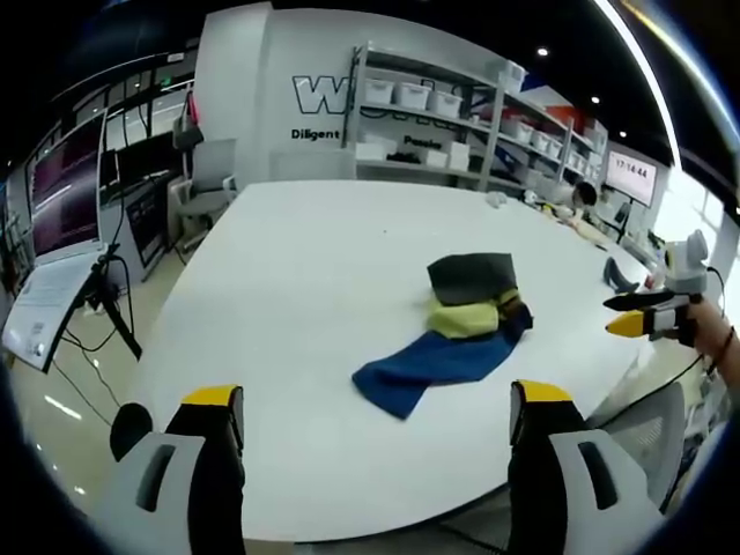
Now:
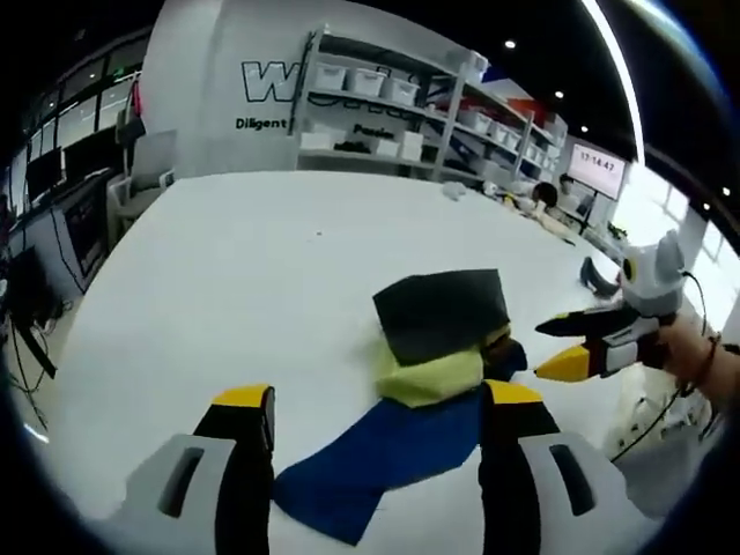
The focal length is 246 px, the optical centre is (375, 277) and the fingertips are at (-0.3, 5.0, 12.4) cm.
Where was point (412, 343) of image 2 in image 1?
[451, 293]
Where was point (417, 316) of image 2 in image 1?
[455, 278]
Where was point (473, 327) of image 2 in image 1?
[491, 288]
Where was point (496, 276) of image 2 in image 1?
[509, 259]
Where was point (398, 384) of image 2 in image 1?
[439, 319]
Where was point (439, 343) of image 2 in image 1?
[468, 296]
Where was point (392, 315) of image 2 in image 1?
[438, 276]
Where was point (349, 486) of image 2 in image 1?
[405, 379]
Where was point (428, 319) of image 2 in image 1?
[461, 281]
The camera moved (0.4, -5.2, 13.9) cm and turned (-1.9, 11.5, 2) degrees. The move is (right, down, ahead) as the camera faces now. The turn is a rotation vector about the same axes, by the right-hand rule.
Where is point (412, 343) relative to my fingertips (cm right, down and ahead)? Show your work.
In image 1: (451, 293)
Lens distortion: small
Corrected for the turn = (451, 293) rotated by (1.9, -11.5, -2) degrees = (400, 283)
Disparity in y = 283 - 343 = -60 px
Pixels from centre = 283 - 277 = 6 px
Depth = (focal length × move down - pixels from centre × move ahead) / disparity = (246 × (-5.2) - 6 × 13.9) / (-60) = (-1279.2 - 83.4) / (-60) = -1362.6 / (-60) = 22.7 cm
Right of the camera ≈ 3.5 cm
Down from the camera ≈ 6.3 cm
From the fingertips = (right, down, depth) - fingertips = (3.5, 6.3, 22.7) - (-0.3, 5.0, 12.4) = (3.8, 1.3, 10.3) cm
Between the fingers? no
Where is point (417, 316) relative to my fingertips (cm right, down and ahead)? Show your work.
In image 1: (455, 278)
Lens distortion: small
Corrected for the turn = (455, 278) rotated by (1.9, -11.5, -2) degrees = (403, 268)
Disparity in y = 268 - 316 = -48 px
Pixels from centre = 268 - 277 = -9 px
Depth = (focal length × move down - pixels from centre × move ahead) / disparity = (246 × (-5.2) - (-9) × 13.9) / (-48) = (-1279.2 - (-125.1)) / (-48) = -1154.1 / (-48) = 24.0 cm
Right of the camera = (x - centre x) × depth / focal length = (417 - 375) × 24.0 / 246 = 4.1 cm
Down from the camera = (y - centre y) × depth / focal length = (316 - 277) × 24.0 / 246 = 3.8 cm
From the fingertips = (right, down, depth) - fingertips = (4.1, 3.8, 24.0) - (-0.3, 5.0, 12.4) = (4.4, -1.2, 11.6) cm
Between the fingers? no
